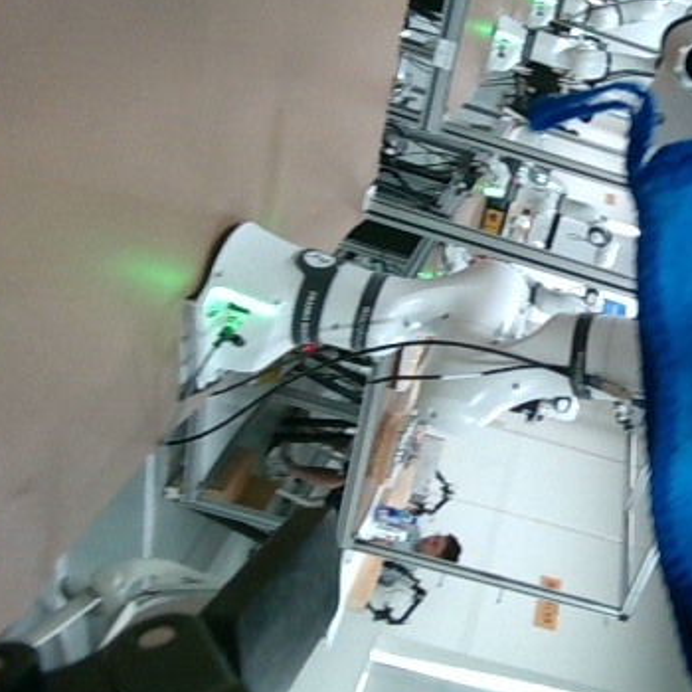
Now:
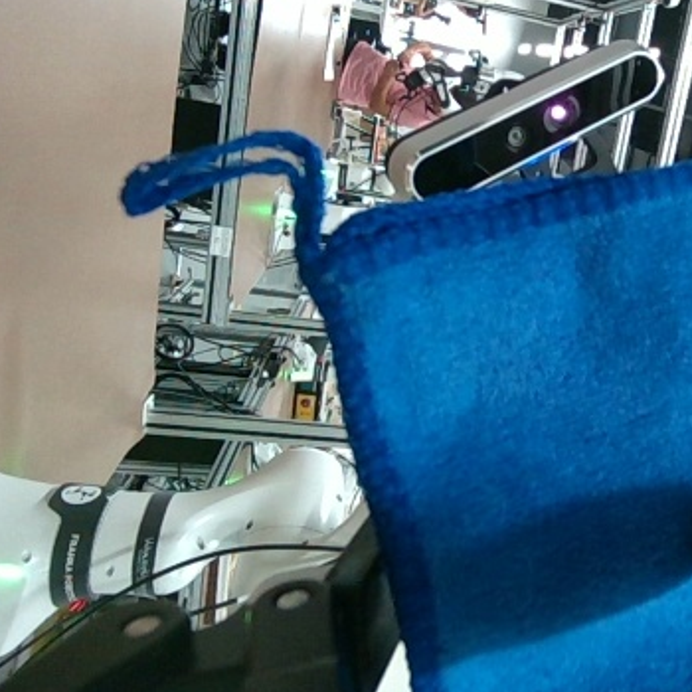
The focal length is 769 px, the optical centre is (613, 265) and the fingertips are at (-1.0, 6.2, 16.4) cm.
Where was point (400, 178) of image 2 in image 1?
[671, 58]
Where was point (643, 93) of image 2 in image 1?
out of view
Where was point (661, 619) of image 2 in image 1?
out of view
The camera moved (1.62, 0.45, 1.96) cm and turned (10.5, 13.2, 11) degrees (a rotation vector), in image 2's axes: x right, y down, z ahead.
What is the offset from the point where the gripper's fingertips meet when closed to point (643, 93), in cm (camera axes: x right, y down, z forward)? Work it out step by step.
Same point in image 1: out of view, so can't triangulate
Depth by eye ≈ 31.5 cm
Right of the camera = (x - centre x) · depth / focal length = (643 - 613) · 31.5 / 769 = 1.2 cm
Down from the camera = (y - centre y) · depth / focal length = (93 - 265) · 31.5 / 769 = -7.0 cm
From the fingertips = (right, down, depth) - fingertips = (1.2, -7.0, 31.5) - (-1.0, 6.2, 16.4) = (2.2, -13.2, 15.1) cm
Is that point where the fingertips would close? no
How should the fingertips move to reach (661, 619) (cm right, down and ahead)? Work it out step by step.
Same point in image 1: out of view, so can't triangulate
Depth by eye ≈ 15.5 cm
Right of the camera = (x - centre x) · depth / focal length = (661 - 613) · 15.5 / 769 = 1.0 cm
Down from the camera = (y - centre y) · depth / focal length = (619 - 265) · 15.5 / 769 = 7.1 cm
From the fingertips = (right, down, depth) - fingertips = (1.0, 7.1, 15.5) - (-1.0, 6.2, 16.4) = (2.0, 0.9, -0.9) cm
Is that point where the fingertips would close? yes
